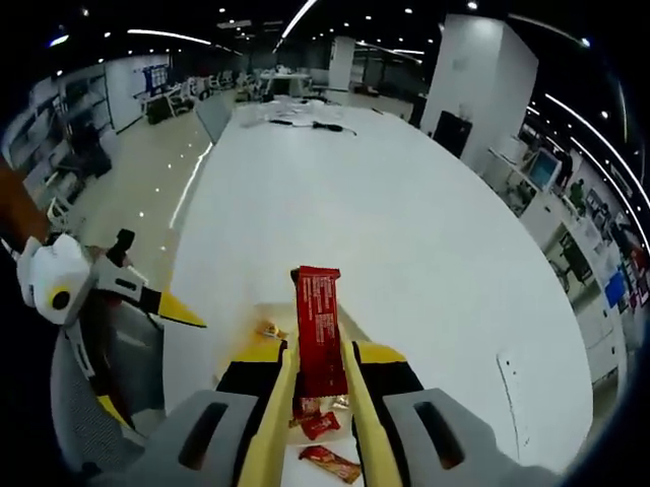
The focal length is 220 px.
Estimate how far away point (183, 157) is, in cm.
249.6
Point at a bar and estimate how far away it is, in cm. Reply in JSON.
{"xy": [318, 304], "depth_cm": 14.1}
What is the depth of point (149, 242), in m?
1.465
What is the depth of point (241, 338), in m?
0.276
